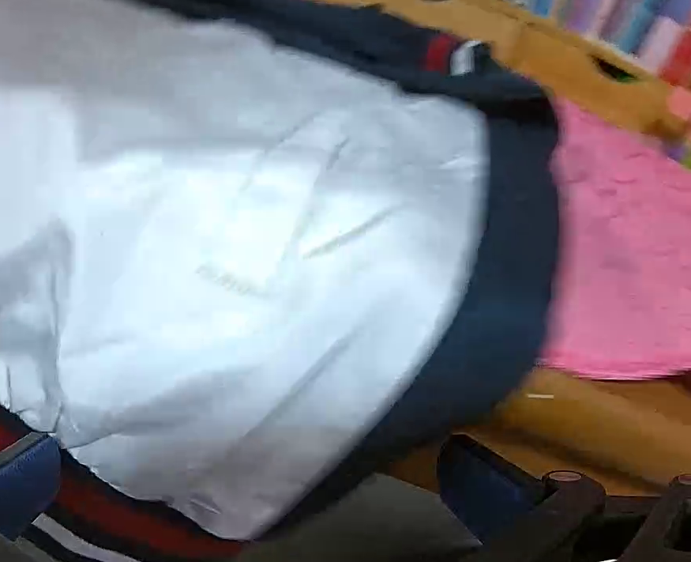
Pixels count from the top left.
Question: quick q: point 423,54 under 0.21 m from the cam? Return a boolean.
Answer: False

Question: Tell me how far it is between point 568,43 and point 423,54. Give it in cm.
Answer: As the crow flies, point 568,43 to point 423,54 is 34.5 cm.

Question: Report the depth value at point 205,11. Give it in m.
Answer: Point 205,11 is at a depth of 0.321 m.

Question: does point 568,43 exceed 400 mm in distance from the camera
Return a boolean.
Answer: True

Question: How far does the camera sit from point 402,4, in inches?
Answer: From the viewpoint of this photo, point 402,4 is 25.0 in away.

